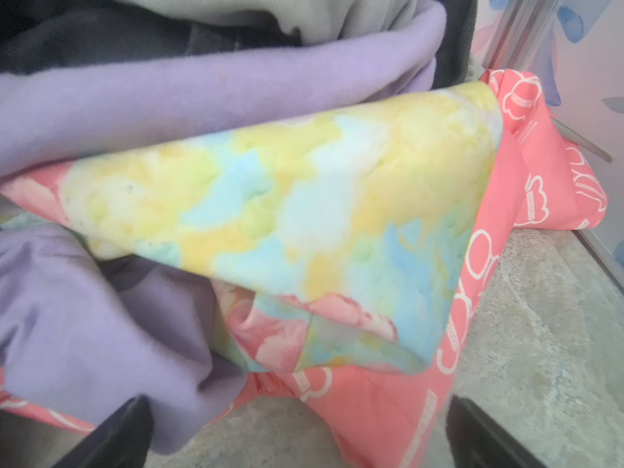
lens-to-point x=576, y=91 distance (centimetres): 34
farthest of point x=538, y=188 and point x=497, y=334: point x=538, y=188
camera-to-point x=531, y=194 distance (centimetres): 22
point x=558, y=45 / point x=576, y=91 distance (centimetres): 6
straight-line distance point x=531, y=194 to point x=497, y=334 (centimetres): 10
